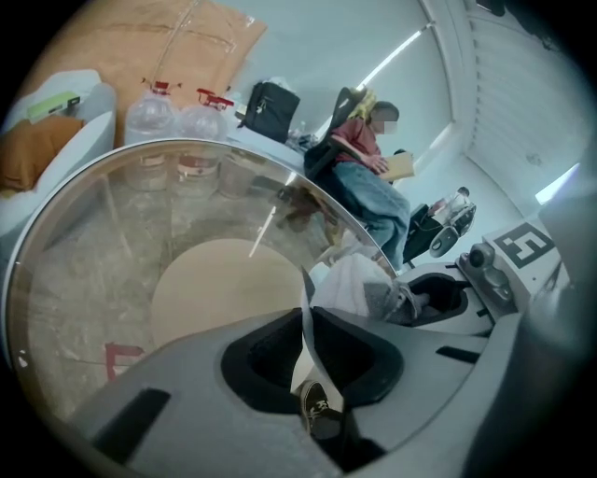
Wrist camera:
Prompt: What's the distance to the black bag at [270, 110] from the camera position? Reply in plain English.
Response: From the lens, the black bag at [270, 110] is about 84.6 cm away.

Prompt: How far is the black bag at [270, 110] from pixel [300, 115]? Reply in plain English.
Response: The 3D distance between the black bag at [270, 110] and pixel [300, 115] comes to 33.3 cm.

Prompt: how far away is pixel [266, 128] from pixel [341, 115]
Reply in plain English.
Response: Measured point to point, pixel [341, 115] and pixel [266, 128] are 58.9 cm apart.

